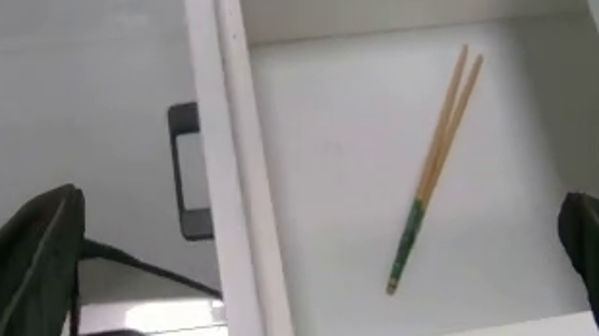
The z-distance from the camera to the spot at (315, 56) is 22 inches.
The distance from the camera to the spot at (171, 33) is 40 inches.
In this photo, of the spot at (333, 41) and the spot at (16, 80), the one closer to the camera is the spot at (333, 41).
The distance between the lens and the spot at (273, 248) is 14 inches.
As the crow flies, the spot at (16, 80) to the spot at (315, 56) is 24 inches.
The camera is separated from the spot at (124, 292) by 25 inches.
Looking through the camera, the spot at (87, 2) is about 41 inches away.
